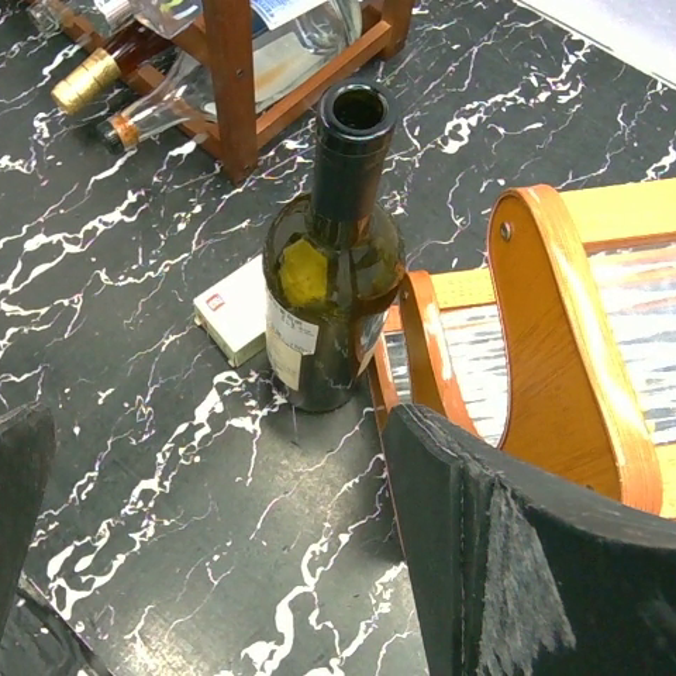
Sliding the rack near 245,130 over to the bottle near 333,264 would move it in the image in this vertical direction: down.
the bottle is the destination; in depth from the camera, the rack near 245,130 goes closer
In the image, the sideways direction toward the bottle for the gripper is right.
